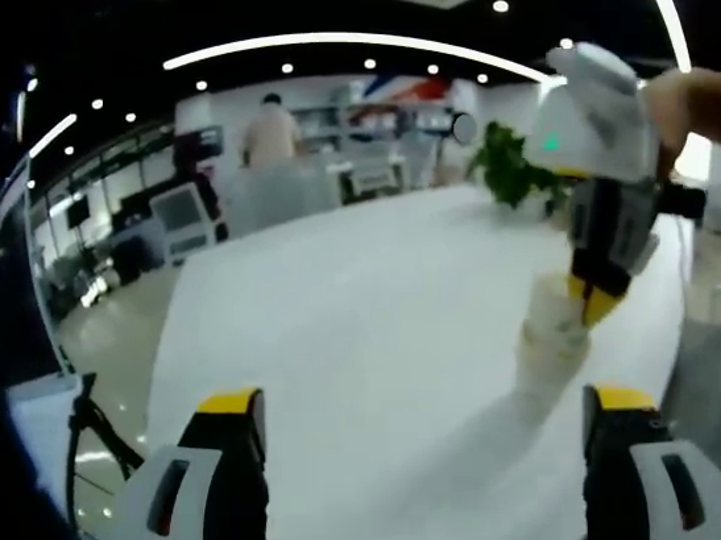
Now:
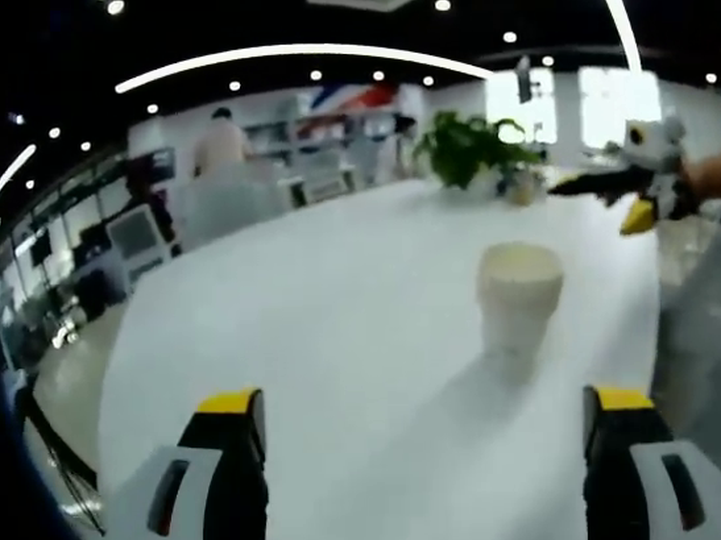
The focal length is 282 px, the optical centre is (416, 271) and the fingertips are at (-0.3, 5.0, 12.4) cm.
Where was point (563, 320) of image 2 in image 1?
[589, 358]
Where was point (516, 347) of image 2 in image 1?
[544, 391]
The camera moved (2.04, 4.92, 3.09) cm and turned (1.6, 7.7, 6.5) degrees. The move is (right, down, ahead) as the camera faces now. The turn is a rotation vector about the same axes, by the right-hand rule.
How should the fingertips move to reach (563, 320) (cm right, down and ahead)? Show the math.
Same point in image 1: (589, 358)
Lens distortion: too large to triangulate
Depth by eye ≈ 30.9 cm
Right of the camera ≈ 18.1 cm
Down from the camera ≈ 6.0 cm
From the fingertips = (right, down, depth) - fingertips = (18.1, 6.0, 30.9) - (-0.3, 5.0, 12.4) = (18.4, 1.0, 18.5) cm
Between the fingers? no
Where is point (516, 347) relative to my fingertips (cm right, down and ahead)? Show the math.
Same point in image 1: (544, 391)
Lens distortion: too large to triangulate
Depth by eye ≈ 22.0 cm
Right of the camera ≈ 8.3 cm
Down from the camera ≈ 6.3 cm
From the fingertips = (right, down, depth) - fingertips = (8.3, 6.3, 22.0) - (-0.3, 5.0, 12.4) = (8.6, 1.3, 9.6) cm
Between the fingers? no
